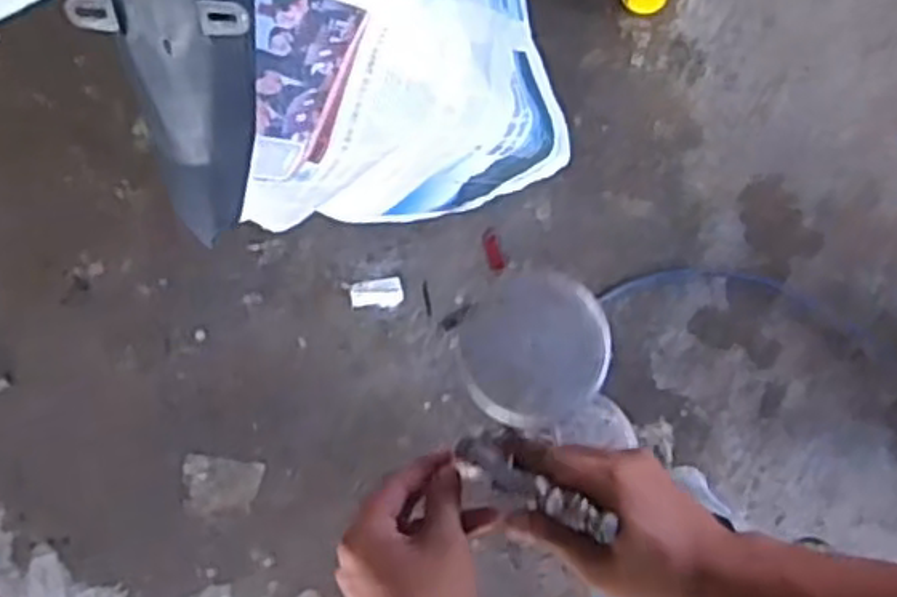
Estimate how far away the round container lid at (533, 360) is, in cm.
48.6
